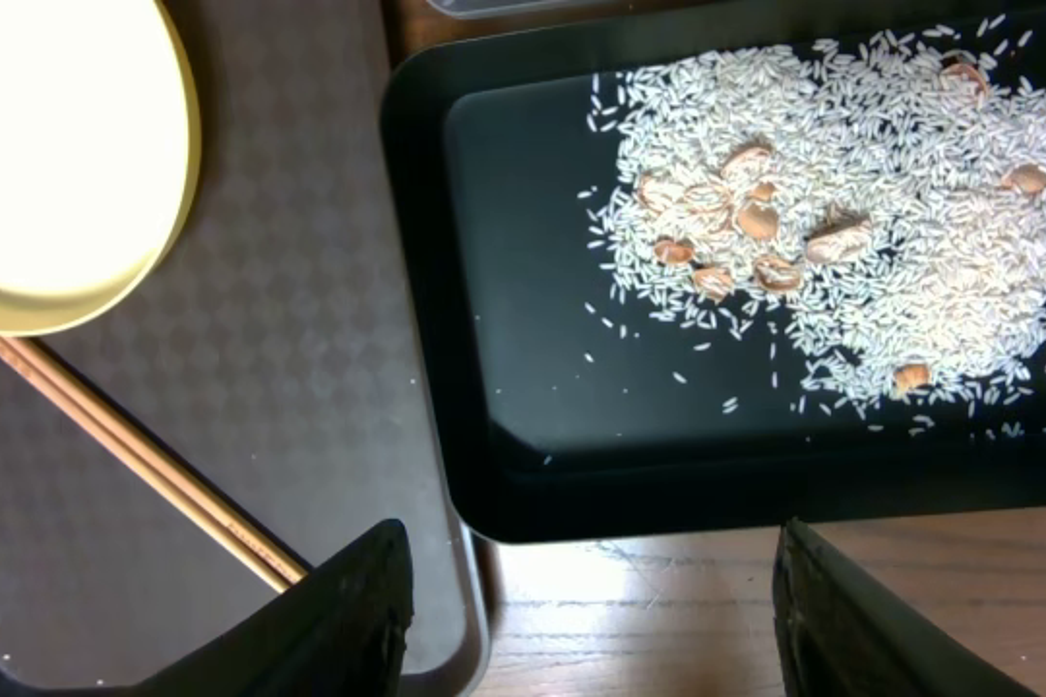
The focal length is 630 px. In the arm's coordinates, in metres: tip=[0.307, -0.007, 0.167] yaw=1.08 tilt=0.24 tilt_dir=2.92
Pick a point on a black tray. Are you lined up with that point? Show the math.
Black tray: pixel (494, 148)
Spot straight below the gripper: (615, 348)
Error right in the image: about -0.049 m
Error up in the image: about 0.083 m
Image right, in the arm's axes = (cos(yaw), sin(yaw)) = (cos(1.08), sin(1.08)) = (0.471, 0.882)
Image up, in the arm's axes = (-sin(yaw), cos(yaw)) = (-0.882, 0.471)
Move = error right * image right + error up * image up = -0.049 * (0.471, 0.882) + 0.083 * (-0.882, 0.471) = (-0.096, -0.004) m
New position = tip + move = (0.307, -0.007) + (-0.096, -0.004) = (0.211, -0.011) m
Distance to move = sqrt((-0.096)^2 + (-0.004)^2) = 0.096 m
Lined up (within 0.02 m)? 0.096 >= 0.02, so no
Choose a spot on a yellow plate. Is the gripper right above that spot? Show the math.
Yellow plate: pixel (84, 115)
Spot straight below the gripper: (615, 348)
Error right in the image: about -0.225 m
Error up in the image: about 0.098 m
Image right, in the arm's axes = (cos(yaw), sin(yaw)) = (cos(1.08), sin(1.08)) = (0.471, 0.882)
Image up, in the arm's axes = (-sin(yaw), cos(yaw)) = (-0.882, 0.471)
Move = error right * image right + error up * image up = -0.225 * (0.471, 0.882) + 0.098 * (-0.882, 0.471) = (-0.192, -0.152) m
New position = tip + move = (0.307, -0.007) + (-0.192, -0.152) = (0.115, -0.159) m
Distance to move = sqrt((-0.192)^2 + (-0.152)^2) = 0.245 m
Lined up (within 0.02 m)? 0.245 >= 0.02, so no
